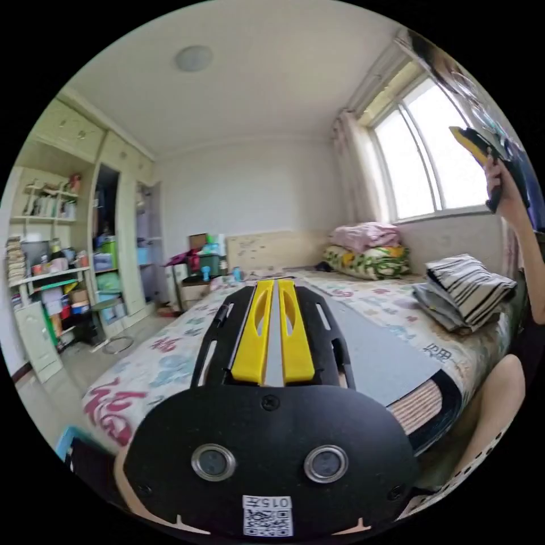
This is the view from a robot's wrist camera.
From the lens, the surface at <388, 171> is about 1.71 meters away.
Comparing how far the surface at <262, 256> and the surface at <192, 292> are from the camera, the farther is the surface at <262, 256>.
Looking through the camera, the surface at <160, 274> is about 2.72 meters away.
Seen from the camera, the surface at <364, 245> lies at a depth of 1.56 meters.
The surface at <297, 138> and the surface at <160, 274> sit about 3.85 meters from each other.
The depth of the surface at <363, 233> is 1.57 meters.
